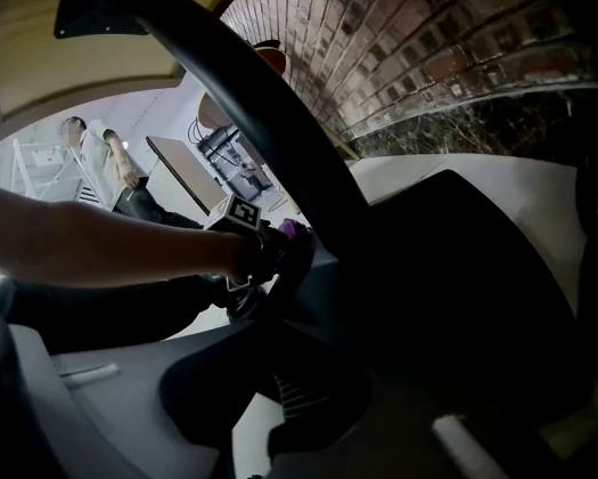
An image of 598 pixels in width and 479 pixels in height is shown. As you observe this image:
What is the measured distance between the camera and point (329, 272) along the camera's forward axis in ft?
0.736

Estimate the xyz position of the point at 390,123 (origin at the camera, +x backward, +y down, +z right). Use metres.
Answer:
(-0.535, -0.418, 0.346)

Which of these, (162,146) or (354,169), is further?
(162,146)

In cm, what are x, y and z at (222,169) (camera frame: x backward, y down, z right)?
(-442.4, -204.5, -216.0)

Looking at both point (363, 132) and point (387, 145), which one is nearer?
point (387, 145)

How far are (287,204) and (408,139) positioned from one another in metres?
0.835

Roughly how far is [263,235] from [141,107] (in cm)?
556.3

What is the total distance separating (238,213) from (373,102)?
0.659 m

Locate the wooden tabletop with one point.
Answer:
(34, 56)

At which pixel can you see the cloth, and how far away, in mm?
(289,229), 403 mm

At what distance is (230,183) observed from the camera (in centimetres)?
461.3

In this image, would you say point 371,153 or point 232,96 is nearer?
point 232,96

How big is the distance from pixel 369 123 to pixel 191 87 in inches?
182.43

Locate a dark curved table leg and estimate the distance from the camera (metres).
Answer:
[285,137], 0.158 metres

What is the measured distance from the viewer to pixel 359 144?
849 millimetres

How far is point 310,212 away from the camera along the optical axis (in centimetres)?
20.5

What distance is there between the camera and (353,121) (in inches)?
29.19

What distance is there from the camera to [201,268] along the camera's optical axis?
0.228 metres

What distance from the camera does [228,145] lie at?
418.6 centimetres

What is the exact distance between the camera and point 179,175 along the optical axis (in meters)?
1.901
